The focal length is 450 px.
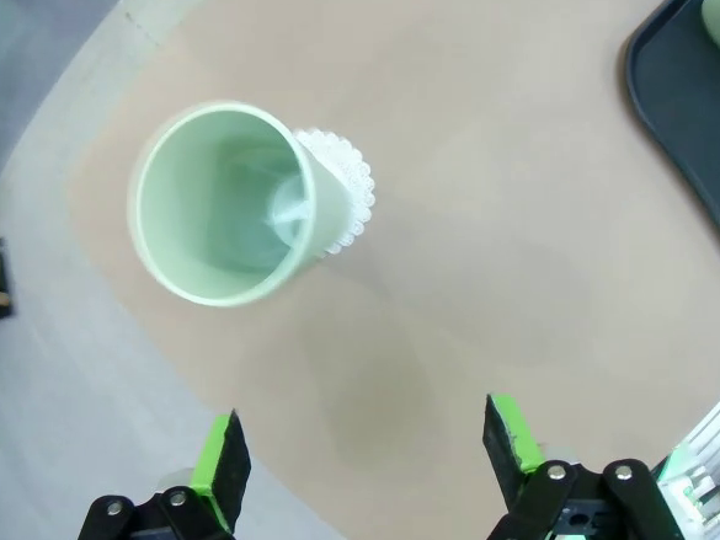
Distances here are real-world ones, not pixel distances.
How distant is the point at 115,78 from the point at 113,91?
1.92 inches

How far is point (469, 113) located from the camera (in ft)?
1.020

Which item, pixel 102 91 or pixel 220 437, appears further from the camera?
pixel 102 91

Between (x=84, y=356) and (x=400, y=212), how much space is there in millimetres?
1468

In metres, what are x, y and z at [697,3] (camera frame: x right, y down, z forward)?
(0.300, -0.239, 0.260)

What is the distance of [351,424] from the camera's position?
0.352 meters

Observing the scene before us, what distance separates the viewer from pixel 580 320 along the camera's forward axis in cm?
31.8

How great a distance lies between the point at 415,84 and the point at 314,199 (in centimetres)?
18.8

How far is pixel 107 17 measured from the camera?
1.231m

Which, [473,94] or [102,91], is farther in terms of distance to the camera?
[102,91]

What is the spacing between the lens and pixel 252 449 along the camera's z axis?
1.206 ft

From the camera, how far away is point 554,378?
1.069 ft

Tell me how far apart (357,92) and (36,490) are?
2263 millimetres

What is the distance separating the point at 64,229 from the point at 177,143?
1.479 metres

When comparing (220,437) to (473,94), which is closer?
(220,437)

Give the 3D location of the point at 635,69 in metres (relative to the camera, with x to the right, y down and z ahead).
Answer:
(0.218, -0.159, 0.280)

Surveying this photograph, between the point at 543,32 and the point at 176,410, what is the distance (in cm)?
139.8

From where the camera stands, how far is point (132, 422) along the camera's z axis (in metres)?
1.339

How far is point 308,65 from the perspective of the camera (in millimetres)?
323

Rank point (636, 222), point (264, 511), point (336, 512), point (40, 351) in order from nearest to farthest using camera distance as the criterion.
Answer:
point (636, 222) < point (336, 512) < point (264, 511) < point (40, 351)

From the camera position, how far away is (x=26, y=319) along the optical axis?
1.375 metres

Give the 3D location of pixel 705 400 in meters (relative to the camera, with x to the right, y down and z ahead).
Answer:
(0.315, 0.121, 0.307)

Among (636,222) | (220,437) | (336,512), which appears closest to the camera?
(220,437)
